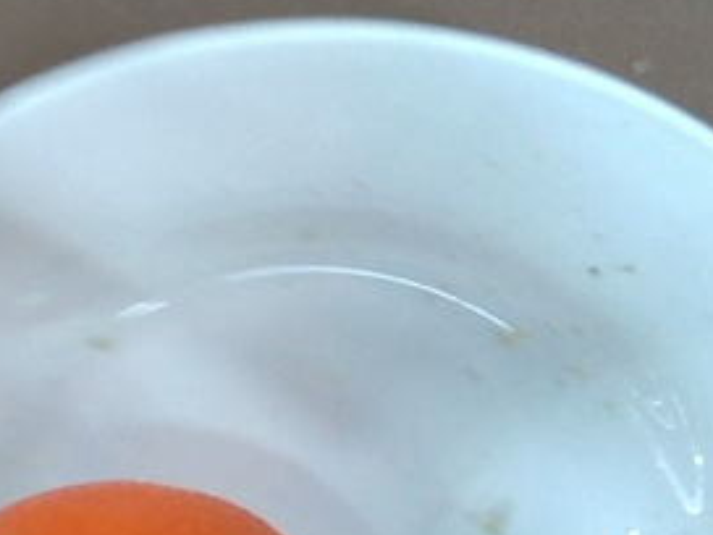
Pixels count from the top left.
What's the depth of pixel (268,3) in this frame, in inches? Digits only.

7.2

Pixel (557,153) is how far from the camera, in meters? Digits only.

0.178

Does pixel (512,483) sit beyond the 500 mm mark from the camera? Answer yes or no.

no

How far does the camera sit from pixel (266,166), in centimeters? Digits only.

17.6

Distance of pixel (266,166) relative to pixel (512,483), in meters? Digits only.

0.083

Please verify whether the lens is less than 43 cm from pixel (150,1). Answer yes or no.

yes

